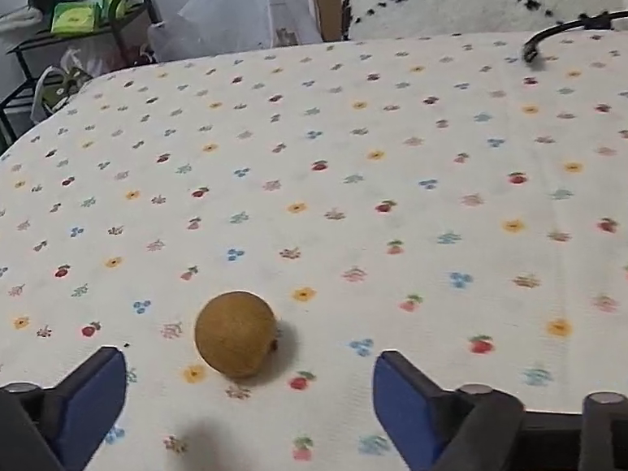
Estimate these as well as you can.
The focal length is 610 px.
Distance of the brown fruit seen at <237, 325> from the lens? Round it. 18cm
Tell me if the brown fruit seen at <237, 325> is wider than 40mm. no
